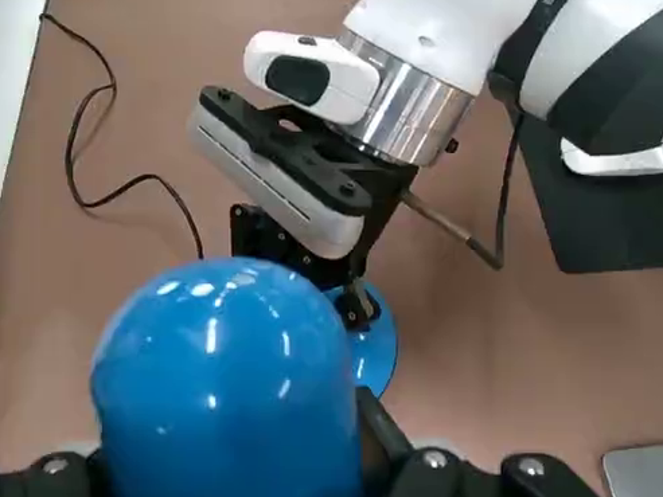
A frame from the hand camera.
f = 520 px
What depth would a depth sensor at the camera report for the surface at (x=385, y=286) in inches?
Roughly 18.0 inches
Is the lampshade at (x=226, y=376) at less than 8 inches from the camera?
Yes
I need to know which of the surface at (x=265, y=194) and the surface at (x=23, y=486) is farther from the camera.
The surface at (x=265, y=194)
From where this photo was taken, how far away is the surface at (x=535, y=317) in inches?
Roughly 17.5 inches
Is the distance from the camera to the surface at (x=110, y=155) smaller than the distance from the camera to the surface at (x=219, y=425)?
No
